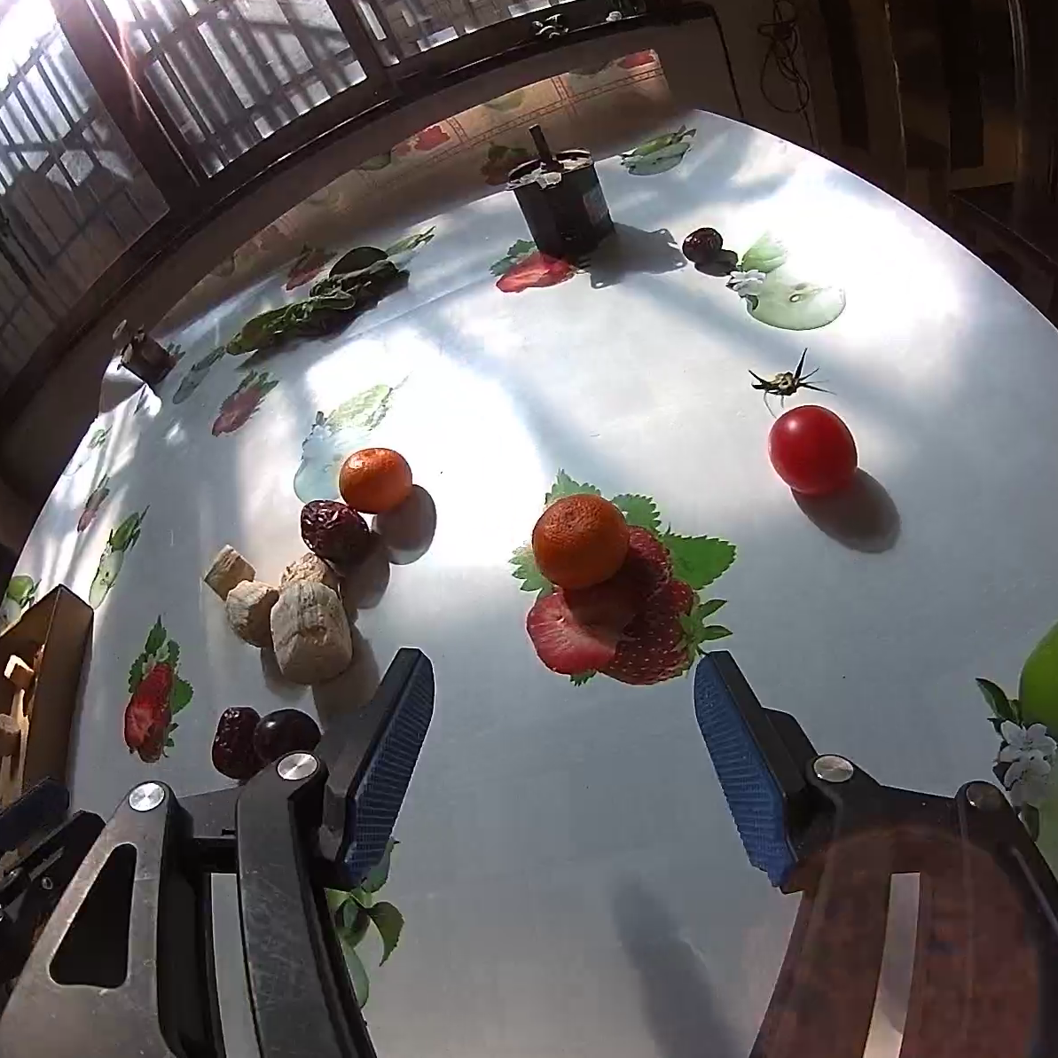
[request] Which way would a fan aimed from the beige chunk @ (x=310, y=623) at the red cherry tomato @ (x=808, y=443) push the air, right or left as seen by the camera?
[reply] Right
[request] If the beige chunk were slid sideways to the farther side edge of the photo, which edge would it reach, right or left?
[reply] Right
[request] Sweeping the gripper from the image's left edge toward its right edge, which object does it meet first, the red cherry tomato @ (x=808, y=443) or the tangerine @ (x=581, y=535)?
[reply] The tangerine
